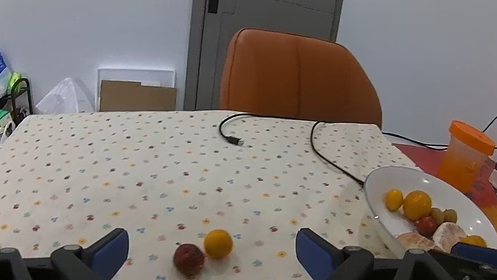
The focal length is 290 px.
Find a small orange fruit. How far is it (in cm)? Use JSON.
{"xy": [218, 244], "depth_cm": 23.0}
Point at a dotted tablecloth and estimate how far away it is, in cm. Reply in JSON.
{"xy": [146, 175], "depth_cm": 33.1}
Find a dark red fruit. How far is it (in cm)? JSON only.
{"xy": [188, 261], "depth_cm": 21.3}
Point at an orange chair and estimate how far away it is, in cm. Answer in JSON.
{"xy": [299, 77], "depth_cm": 67.4}
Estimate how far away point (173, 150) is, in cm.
39.3
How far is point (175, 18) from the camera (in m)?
1.467
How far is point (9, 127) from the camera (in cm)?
128.4
